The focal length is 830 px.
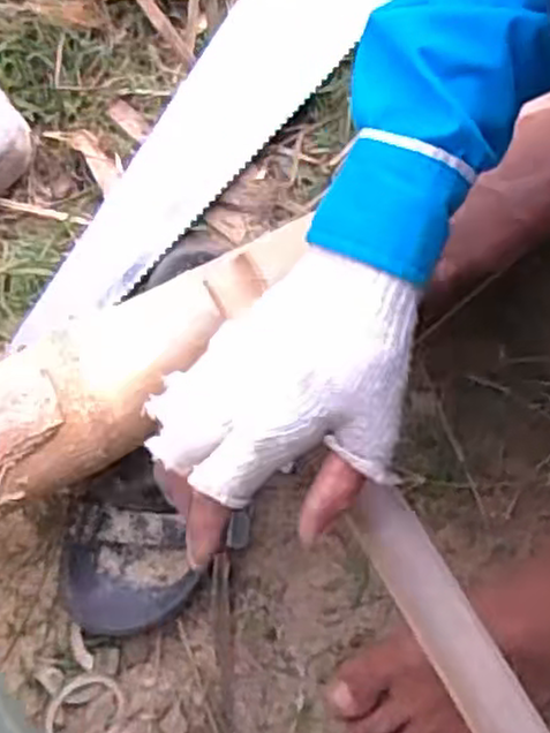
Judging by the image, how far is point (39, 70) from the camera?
64.5 centimetres

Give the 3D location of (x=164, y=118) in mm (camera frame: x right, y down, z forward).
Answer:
(-89, -201, 643)

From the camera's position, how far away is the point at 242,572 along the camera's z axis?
63.5 cm

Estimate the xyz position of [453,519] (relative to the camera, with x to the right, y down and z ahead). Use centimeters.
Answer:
(13.2, 11.0, 65.8)

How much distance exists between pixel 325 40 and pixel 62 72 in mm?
219

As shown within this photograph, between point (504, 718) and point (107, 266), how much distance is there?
0.389 m

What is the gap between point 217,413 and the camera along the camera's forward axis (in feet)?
1.394

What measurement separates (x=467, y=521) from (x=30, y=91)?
482 mm

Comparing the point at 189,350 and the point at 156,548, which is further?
the point at 156,548

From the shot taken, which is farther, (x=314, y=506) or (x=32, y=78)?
(x=32, y=78)

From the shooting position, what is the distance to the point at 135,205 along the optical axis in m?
0.636

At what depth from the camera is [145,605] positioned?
0.612 metres

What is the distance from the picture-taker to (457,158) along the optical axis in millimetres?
386

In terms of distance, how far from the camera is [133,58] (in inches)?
26.32

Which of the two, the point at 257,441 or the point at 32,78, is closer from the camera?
the point at 257,441

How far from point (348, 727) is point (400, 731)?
36 mm

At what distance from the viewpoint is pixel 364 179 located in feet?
1.292

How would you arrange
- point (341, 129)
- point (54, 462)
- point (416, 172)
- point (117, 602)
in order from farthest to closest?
point (341, 129) > point (117, 602) > point (54, 462) > point (416, 172)

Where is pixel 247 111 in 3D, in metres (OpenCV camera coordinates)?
(-0.023, -0.209, 0.655)

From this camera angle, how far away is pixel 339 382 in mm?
391

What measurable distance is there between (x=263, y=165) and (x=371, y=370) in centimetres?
32.3

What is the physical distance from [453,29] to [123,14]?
1.263 feet

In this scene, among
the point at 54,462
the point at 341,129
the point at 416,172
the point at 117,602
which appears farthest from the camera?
the point at 341,129
